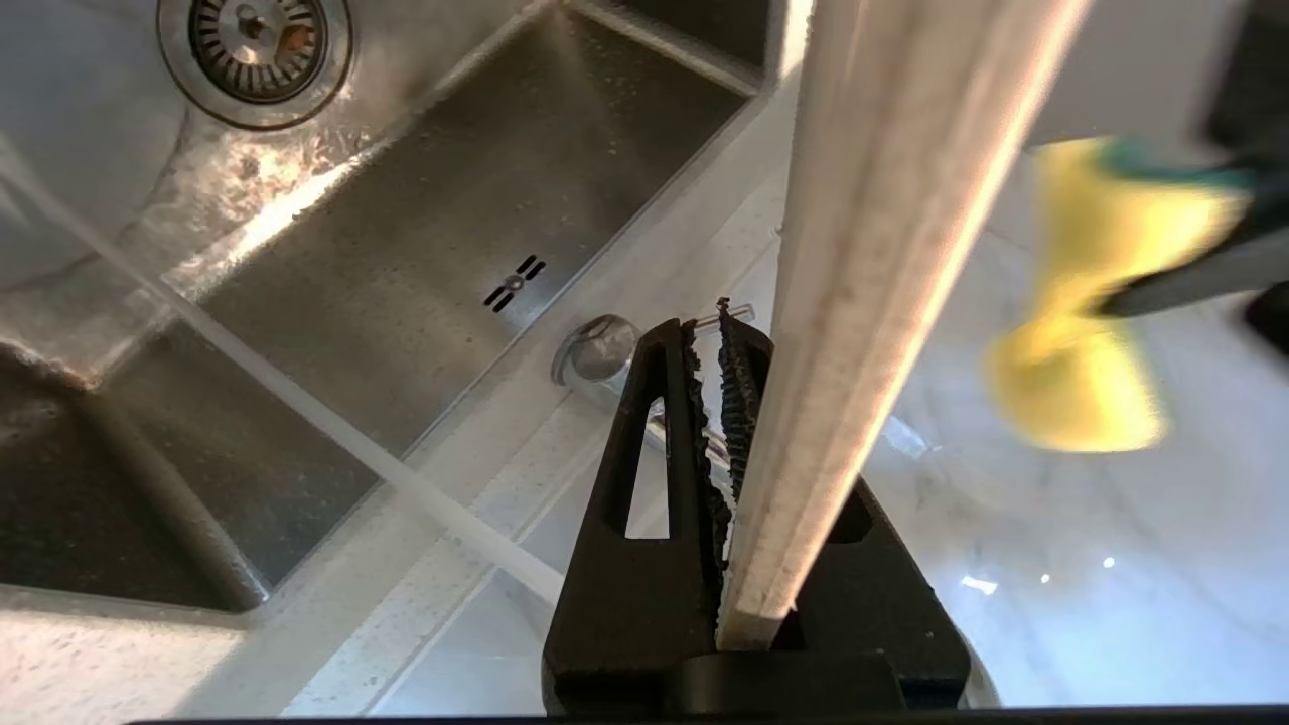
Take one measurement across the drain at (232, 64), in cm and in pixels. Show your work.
Actual size ≈ 10.9 cm
Edges: (167, 64), (347, 64)
Size in the image = 347 − 167 = 180 px
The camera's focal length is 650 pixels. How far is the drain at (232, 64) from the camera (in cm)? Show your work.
Depth = focal length × actual size / size in the image = 650 × 10.9 / 180 = 39.4 cm
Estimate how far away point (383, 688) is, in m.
0.433
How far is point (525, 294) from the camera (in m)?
0.450
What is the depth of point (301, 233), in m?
0.468
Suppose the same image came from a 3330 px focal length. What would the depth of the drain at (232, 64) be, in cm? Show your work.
Depth = focal length × actual size / size in the image = 3330 × 10.9 / 180 = 201.7 cm
